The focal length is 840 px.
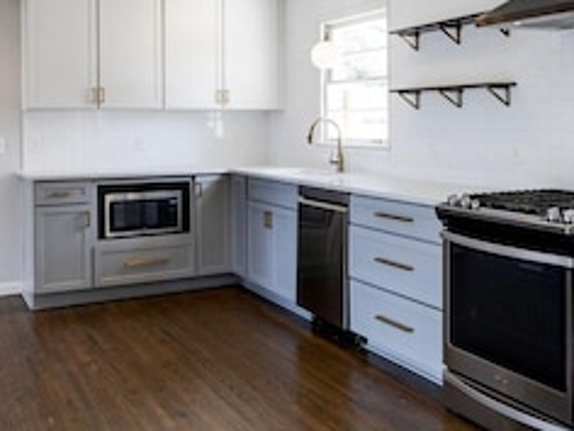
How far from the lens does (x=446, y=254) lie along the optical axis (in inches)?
140

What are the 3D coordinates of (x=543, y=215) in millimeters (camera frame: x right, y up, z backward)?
(907, 0, -2926)

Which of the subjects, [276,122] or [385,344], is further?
[276,122]

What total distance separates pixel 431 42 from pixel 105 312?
106 inches

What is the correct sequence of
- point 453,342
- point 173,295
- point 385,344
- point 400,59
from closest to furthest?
point 453,342 < point 385,344 < point 400,59 < point 173,295

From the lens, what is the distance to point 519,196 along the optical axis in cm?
352

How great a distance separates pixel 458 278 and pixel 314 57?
2480mm

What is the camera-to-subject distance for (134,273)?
5.83 m

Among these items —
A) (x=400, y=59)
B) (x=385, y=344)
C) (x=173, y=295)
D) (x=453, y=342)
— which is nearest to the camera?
(x=453, y=342)

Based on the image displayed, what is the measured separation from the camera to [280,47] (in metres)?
6.51

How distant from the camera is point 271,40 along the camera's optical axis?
6470 mm

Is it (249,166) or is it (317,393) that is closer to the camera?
(317,393)

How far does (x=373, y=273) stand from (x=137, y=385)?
4.22 ft

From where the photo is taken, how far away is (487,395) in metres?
3.29

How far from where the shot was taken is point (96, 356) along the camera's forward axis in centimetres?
450

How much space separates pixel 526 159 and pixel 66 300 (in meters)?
3.26

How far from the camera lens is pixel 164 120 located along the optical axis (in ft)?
21.1

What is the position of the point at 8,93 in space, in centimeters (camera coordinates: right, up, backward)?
(-196, 86, -600)

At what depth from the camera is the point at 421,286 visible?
3.85 meters

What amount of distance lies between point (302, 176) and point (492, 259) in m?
2.11

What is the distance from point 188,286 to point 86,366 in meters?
1.86

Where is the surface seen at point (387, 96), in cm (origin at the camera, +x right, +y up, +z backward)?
(63, 74, -521)

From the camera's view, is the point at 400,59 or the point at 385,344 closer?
the point at 385,344
